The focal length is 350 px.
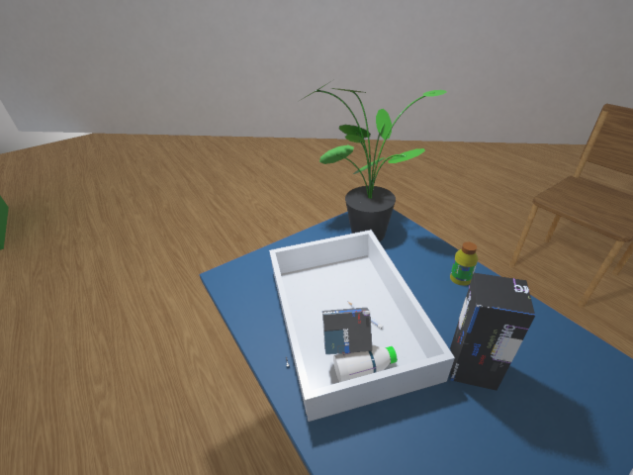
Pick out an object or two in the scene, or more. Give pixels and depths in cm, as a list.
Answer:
- box [490,330]: 53.1 cm
- bottle [464,264]: 78.0 cm

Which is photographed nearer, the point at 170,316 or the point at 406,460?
the point at 406,460

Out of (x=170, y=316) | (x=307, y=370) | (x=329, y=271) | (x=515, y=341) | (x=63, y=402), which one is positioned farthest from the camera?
(x=170, y=316)

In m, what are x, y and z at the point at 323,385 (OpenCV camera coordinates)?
(0.014, 0.271, 0.637)

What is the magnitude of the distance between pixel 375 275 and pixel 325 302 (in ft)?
0.483

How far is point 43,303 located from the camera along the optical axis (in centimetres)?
200.7

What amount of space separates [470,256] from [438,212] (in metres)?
1.855

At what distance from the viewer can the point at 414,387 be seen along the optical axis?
61.5 cm

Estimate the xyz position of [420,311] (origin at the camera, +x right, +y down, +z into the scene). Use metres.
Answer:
(0.201, 0.142, 0.669)

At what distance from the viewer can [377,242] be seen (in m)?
0.839

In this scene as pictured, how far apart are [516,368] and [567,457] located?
5.87 inches

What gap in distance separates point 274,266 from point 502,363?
1.571ft

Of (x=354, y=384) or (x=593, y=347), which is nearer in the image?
(x=354, y=384)

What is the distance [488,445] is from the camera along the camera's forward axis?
54.7 cm

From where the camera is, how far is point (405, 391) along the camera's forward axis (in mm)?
615

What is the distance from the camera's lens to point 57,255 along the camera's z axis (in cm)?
235.0

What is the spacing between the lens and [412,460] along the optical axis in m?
0.536

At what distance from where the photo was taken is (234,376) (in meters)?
1.583
